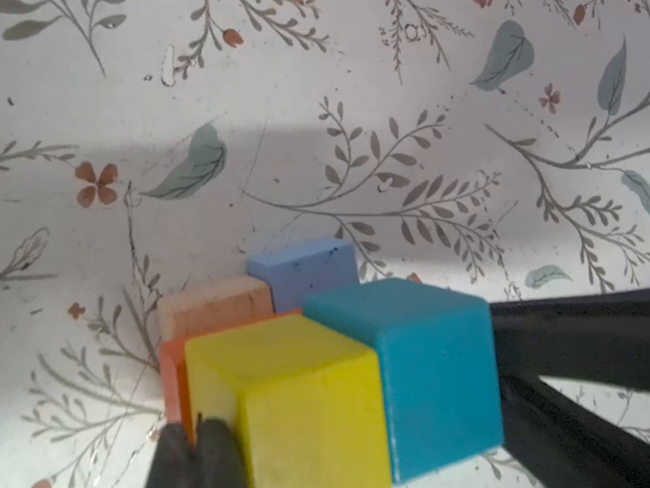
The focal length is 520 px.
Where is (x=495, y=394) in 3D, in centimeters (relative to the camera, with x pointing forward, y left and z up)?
(12.6, -3.3, -2.8)

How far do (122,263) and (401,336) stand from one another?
7.4cm

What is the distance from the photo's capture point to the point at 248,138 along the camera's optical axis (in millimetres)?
155

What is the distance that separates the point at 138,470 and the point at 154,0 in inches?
4.83

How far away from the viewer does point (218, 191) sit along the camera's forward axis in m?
0.15

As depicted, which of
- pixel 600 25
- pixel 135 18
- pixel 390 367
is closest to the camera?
pixel 390 367

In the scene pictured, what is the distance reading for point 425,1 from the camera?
0.619ft

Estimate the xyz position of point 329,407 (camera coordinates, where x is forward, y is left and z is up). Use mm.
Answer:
(103, 1, -27)

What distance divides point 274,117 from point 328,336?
0.07 meters

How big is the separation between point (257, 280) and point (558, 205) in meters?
0.14

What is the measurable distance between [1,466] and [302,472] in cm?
8.1

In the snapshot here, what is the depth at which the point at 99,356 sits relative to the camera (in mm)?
137

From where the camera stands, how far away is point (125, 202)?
0.14m

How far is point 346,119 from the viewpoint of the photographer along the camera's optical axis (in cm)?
17.4

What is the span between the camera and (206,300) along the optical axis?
139 mm

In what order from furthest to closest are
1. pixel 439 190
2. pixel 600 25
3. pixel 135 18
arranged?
pixel 600 25, pixel 439 190, pixel 135 18

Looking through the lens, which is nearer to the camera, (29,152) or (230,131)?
(29,152)

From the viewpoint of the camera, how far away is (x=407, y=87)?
0.19 metres

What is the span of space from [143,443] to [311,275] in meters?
0.06

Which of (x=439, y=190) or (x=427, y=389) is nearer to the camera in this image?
(x=427, y=389)

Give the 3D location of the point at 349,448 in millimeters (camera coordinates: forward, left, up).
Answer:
(106, -3, -34)

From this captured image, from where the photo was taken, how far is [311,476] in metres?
0.10

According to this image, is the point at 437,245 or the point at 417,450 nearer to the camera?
the point at 417,450
